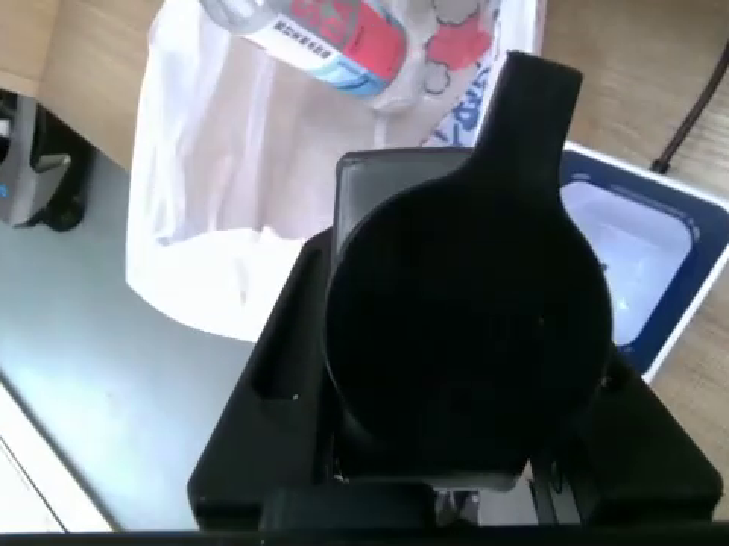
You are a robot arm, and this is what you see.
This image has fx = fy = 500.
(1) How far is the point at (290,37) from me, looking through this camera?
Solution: Roughly 9.9 inches.
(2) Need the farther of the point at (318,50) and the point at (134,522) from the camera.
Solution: The point at (134,522) is the farther one.
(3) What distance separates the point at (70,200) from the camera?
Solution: Close to 60.8 inches.
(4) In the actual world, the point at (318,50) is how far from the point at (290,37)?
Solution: Just about 0.9 inches.
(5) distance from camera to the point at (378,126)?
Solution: 14.8 inches from the camera.
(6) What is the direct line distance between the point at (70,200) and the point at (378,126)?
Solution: ~58.8 inches
